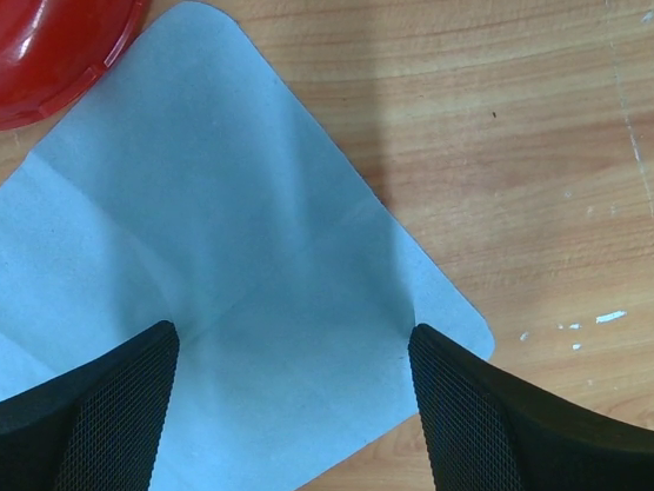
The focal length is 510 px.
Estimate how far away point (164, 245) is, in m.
0.142
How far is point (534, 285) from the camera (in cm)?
15.0
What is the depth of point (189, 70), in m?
0.123
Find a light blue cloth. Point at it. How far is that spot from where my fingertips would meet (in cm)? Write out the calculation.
Where the fingertips would meet: at (290, 332), depth ≈ 14.9 cm
Light blue cloth: at (188, 211), depth ≈ 13.8 cm
Ahead = object depth - fingertip depth = 13.8 - 14.9 = -1.1 cm
Right of the fingertips ≈ -2.7 cm
Down from the fingertips ≈ -3.4 cm
Distance = √(ahead² + right² + down²) = √((-1.1)² + (-2.7)² + (-3.4)²) = 4.5 cm
